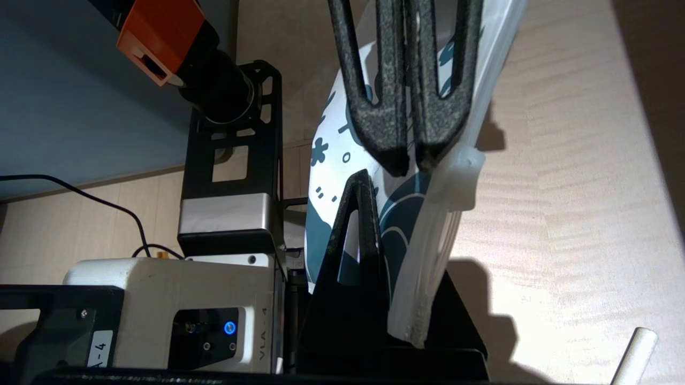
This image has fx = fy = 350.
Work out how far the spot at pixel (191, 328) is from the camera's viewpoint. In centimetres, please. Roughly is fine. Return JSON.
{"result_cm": 45}
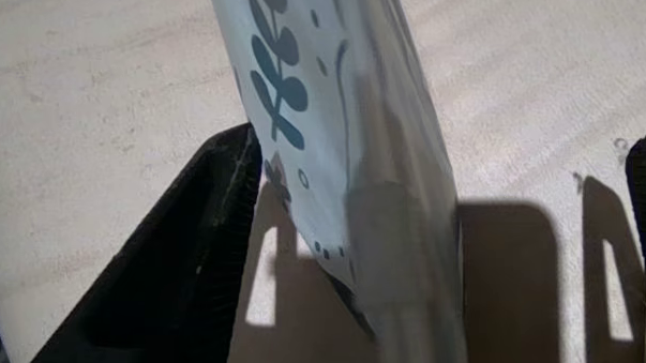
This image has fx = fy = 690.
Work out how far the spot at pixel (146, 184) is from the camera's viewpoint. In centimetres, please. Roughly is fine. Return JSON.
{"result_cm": 17}
